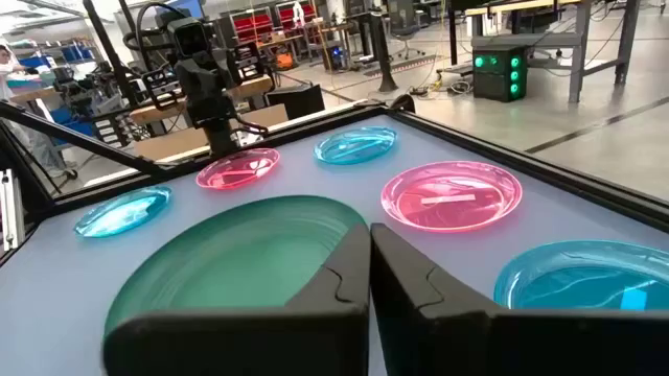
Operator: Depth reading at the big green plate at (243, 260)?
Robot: 0.370 m.
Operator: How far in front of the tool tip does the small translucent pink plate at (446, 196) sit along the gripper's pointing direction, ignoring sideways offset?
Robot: 0.287 m.
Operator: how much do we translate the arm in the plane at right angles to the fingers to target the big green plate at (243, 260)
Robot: Left by 0.113 m, down by 0.147 m.
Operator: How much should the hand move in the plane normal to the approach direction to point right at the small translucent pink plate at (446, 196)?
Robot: Right by 0.122 m, down by 0.097 m.
